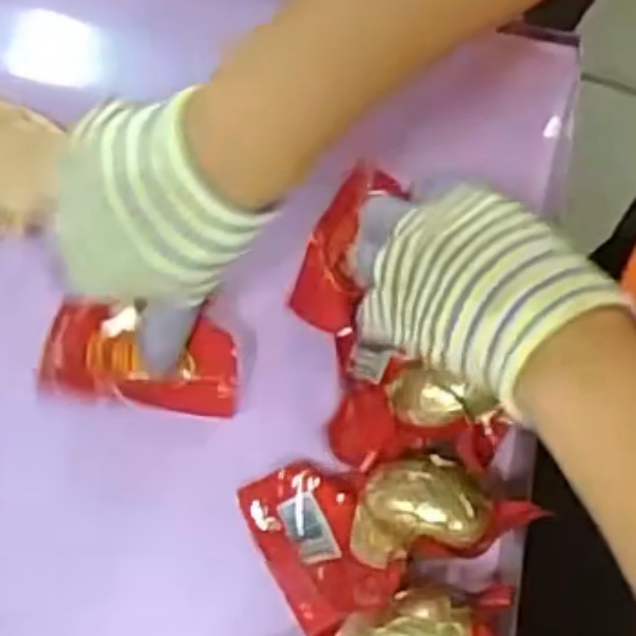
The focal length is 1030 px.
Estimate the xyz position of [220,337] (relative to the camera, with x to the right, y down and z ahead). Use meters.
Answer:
(-0.047, 0.009, 0.497)

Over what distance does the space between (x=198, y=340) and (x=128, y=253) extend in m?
0.079

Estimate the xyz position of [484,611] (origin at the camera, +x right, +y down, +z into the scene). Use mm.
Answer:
(71, 127, 459)

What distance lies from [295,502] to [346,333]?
0.280 feet

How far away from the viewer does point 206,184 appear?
40.9 centimetres

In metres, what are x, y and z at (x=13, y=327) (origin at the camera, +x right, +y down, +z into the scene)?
(-0.154, 0.005, 0.516)

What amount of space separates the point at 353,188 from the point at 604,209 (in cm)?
23.9

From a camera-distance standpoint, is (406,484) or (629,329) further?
(406,484)

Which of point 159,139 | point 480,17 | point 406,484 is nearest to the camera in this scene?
point 480,17

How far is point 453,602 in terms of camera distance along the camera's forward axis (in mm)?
451

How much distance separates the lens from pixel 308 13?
37.3cm

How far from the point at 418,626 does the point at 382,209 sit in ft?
0.610

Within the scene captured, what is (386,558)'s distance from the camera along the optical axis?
46.8 centimetres

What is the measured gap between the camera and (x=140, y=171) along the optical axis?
411mm

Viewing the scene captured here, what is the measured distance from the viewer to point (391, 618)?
44.5cm

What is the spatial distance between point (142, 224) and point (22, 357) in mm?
136

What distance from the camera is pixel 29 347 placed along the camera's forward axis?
0.518 metres

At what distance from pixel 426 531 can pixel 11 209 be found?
0.260 metres

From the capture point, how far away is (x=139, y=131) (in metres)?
0.417

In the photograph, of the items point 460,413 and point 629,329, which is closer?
point 629,329

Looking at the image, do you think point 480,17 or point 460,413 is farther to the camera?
point 460,413

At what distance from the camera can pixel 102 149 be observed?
0.423 meters

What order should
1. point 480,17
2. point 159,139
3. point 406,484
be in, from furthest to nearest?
point 406,484 > point 159,139 > point 480,17
